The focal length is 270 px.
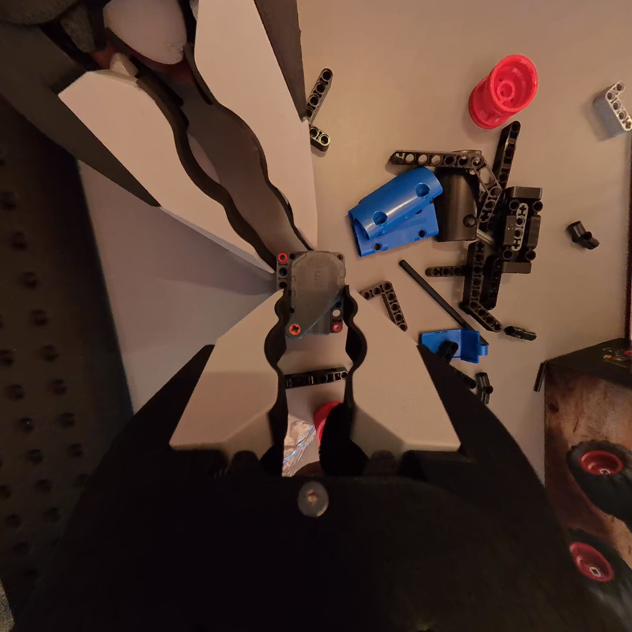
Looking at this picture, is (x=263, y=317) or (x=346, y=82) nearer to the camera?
(x=263, y=317)

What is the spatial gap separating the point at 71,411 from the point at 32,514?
3.01 inches

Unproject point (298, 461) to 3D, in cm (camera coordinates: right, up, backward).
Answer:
(-1.3, -11.3, -20.6)

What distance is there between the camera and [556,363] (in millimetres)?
204

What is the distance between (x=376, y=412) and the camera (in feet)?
0.230

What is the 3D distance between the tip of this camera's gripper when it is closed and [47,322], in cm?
15.9

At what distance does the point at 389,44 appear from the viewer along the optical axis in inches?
6.65

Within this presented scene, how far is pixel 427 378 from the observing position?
0.080 meters

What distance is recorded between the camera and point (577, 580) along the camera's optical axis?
1.73 inches

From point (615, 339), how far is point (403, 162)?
0.741ft

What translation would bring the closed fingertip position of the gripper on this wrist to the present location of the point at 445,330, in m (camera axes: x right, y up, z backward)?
(0.098, -0.026, -0.050)

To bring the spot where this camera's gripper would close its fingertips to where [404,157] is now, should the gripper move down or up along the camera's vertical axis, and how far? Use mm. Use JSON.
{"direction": "up", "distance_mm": 87}

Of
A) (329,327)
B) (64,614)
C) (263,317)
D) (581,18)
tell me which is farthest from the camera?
(581,18)

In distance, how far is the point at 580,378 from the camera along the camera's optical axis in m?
0.187

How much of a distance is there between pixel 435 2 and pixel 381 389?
0.245m

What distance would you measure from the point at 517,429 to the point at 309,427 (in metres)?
0.175

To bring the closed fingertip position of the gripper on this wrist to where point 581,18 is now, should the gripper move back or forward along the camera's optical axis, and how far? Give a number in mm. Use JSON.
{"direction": "forward", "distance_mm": 24}

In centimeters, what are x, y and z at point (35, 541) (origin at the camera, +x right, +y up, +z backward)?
(-18.5, -14.9, -17.5)

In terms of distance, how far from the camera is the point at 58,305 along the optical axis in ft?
0.512

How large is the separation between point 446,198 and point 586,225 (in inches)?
4.65

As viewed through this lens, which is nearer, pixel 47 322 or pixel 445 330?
pixel 47 322

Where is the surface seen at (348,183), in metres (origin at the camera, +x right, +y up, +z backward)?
(0.022, 0.090, -0.180)

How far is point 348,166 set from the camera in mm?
178

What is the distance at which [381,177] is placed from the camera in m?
0.181

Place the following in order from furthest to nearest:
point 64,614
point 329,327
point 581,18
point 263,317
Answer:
point 581,18 > point 329,327 > point 263,317 > point 64,614

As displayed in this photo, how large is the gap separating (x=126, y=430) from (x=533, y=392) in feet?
0.899

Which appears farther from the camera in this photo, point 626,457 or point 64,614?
point 626,457
